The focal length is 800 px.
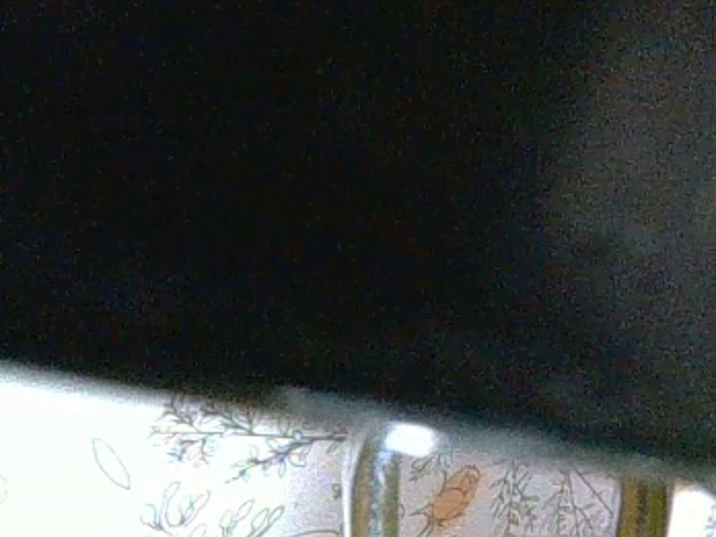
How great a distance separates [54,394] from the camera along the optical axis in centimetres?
13.6

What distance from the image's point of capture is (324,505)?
18.8 cm

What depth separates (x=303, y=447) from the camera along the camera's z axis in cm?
17.7

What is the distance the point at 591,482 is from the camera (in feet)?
0.92

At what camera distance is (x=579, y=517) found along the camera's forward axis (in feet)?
0.93

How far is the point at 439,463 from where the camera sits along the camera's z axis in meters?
0.21

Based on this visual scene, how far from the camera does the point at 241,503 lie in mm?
170

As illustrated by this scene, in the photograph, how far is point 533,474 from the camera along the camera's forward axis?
250mm

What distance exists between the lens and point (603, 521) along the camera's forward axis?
0.989 ft
